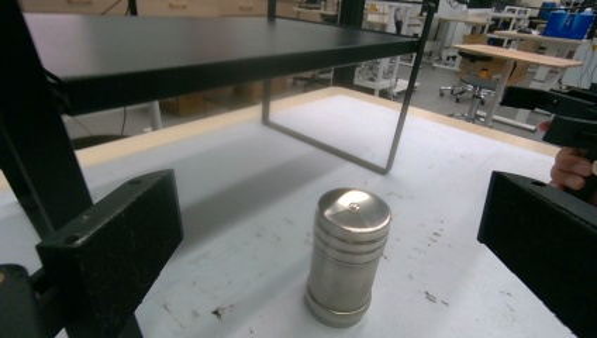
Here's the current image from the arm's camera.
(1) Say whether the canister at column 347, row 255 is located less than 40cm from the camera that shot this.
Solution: yes
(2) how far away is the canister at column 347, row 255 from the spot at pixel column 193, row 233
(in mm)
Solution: 148mm
